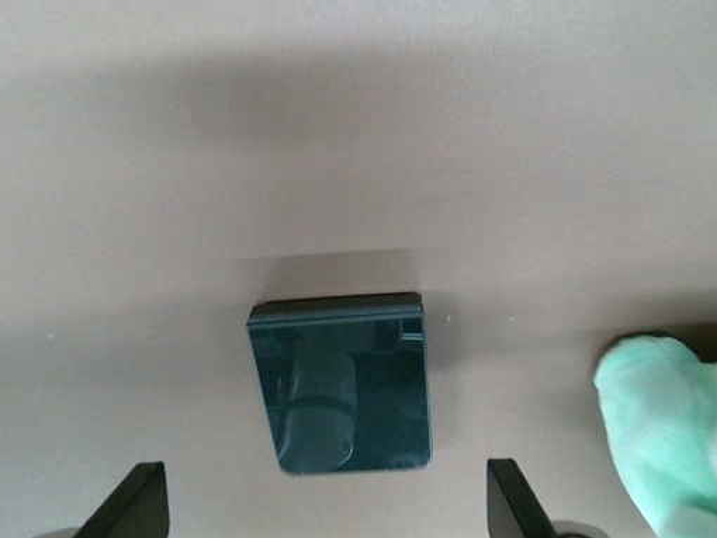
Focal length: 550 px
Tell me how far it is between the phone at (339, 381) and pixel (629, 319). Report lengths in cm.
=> 12
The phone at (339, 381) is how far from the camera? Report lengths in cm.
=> 23
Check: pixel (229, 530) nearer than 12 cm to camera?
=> no
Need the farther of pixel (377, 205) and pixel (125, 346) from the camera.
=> pixel (125, 346)
